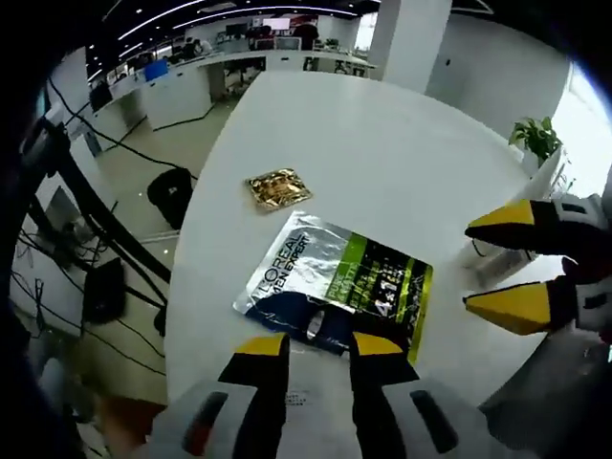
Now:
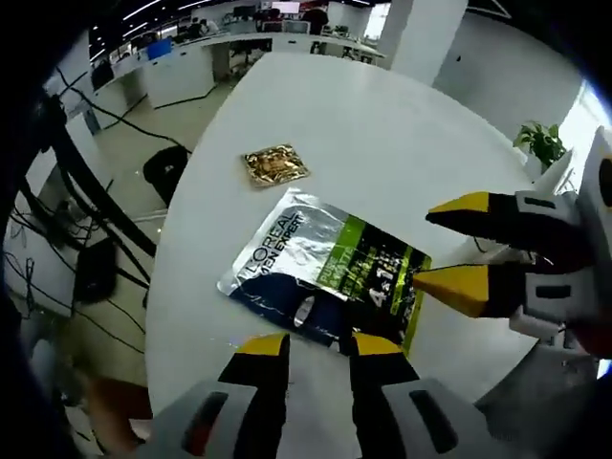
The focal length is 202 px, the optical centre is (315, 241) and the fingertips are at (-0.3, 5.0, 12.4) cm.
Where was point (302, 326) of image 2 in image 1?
[315, 338]
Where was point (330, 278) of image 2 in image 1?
[337, 293]
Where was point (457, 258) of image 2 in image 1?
[458, 265]
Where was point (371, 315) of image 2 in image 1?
[377, 323]
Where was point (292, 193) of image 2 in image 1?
[296, 216]
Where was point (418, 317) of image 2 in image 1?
[423, 324]
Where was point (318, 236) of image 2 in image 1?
[324, 255]
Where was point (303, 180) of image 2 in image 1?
[306, 202]
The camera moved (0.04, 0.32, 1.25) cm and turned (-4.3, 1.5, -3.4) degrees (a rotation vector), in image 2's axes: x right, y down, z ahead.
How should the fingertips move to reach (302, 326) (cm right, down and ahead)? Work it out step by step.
In image 1: (315, 338)
Lens distortion: small
With the camera's turn undone = (315, 338) rotated by (4.3, -1.5, 3.4) degrees = (305, 320)
Disparity in y = 320 - 326 = -6 px, too small to triangulate
Estimated depth ≈ 13.5 cm
Right of the camera ≈ -0.9 cm
Down from the camera ≈ 6.0 cm
From the fingertips = (right, down, depth) - fingertips = (-0.9, 6.0, 13.5) - (-0.3, 5.0, 12.4) = (-0.6, 1.0, 1.1) cm
If I closed now, would that point be between the fingertips? maybe
